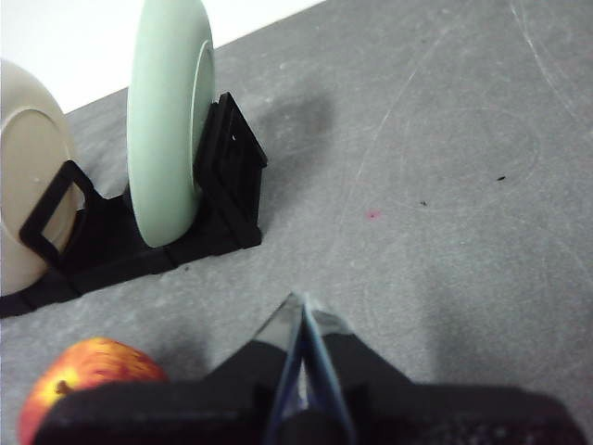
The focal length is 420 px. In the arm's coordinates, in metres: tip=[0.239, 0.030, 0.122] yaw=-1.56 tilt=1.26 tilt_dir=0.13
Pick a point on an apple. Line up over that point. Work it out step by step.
Apple: pixel (97, 361)
Where the gripper would land: (381, 440)
Error right in the picture ≈ -0.132 m
Error up in the picture ≈ 0.034 m
Picture right, in the arm's axes = (cos(yaw), sin(yaw)) = (cos(-1.56), sin(-1.56)) = (0.011, -1.000)
Picture up, in the arm's axes = (-sin(yaw), cos(yaw)) = (1.000, 0.011)
Move = error right × picture right + error up × picture up = -0.132 × (0.011, -1.000) + 0.034 × (1.000, 0.011) = (0.033, 0.132) m
New position = tip + move = (0.239, 0.030) + (0.033, 0.132) = (0.272, 0.162) m
Distance to move = √(0.033² + 0.132²) = 0.136 m
Lined up to begin with (within 0.02 m)? 0.136 ≥ 0.02, so no
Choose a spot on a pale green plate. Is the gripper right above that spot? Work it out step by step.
Pale green plate: pixel (171, 87)
Where the gripper would land: (381, 440)
Error right in the picture ≈ -0.066 m
Error up in the picture ≈ 0.146 m
Picture right, in the arm's axes = (cos(yaw), sin(yaw)) = (cos(-1.56), sin(-1.56)) = (0.011, -1.000)
Picture up, in the arm's axes = (-sin(yaw), cos(yaw)) = (1.000, 0.011)
Move = error right × picture right + error up × picture up = -0.066 × (0.011, -1.000) + 0.146 × (1.000, 0.011) = (0.145, 0.068) m
New position = tip + move = (0.239, 0.030) + (0.145, 0.068) = (0.384, 0.098) m
Distance to move = √(0.145² + 0.068²) = 0.160 m
Lined up (within 0.02 m)? 0.160 ≥ 0.02, so no
